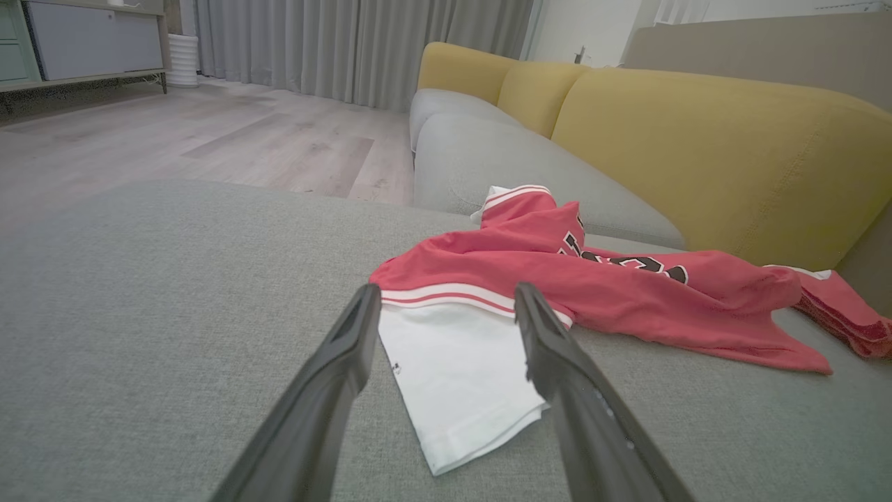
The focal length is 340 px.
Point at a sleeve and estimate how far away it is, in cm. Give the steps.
Pixel: (452, 362)
Edge pixels: (438, 304), (492, 451)
Apparent span = √((492 - 438)² + (451 - 304)²) = 157 px
True span ≈ 10.1 cm
Distance from the camera = focal length · true span / apparent span = 340 · 10.1 / 157 = 21.9 cm
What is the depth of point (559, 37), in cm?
246.6
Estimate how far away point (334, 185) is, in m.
1.447
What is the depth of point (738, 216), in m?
0.677
